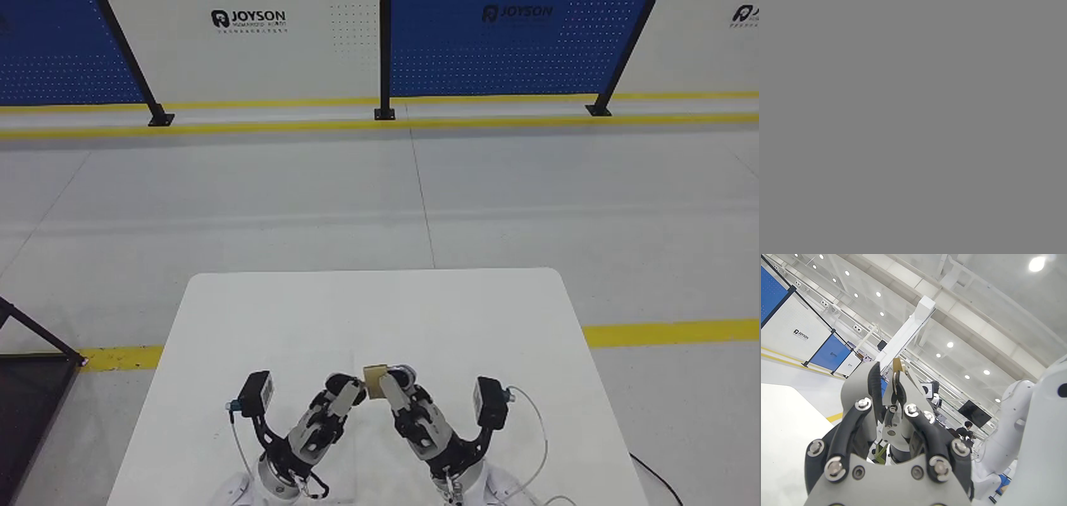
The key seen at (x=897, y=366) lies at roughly 0.5 ft from the camera.
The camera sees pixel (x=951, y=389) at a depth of 24.2 ft.
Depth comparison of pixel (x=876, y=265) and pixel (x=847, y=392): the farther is pixel (x=876, y=265).
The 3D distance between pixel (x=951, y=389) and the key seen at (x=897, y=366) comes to 24.6 ft.
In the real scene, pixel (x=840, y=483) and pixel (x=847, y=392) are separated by 0.2 ft, point to point.
